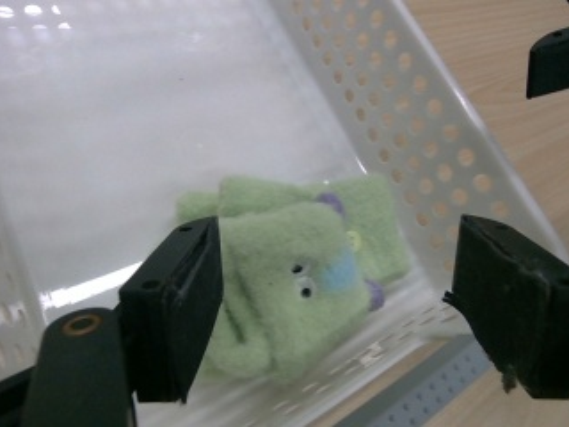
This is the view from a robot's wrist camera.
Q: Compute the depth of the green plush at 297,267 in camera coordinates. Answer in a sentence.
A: From the viewpoint of this photo, the green plush at 297,267 is 154 mm away.
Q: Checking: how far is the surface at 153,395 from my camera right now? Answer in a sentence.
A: The depth of the surface at 153,395 is 71 mm.
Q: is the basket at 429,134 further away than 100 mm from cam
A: Yes.
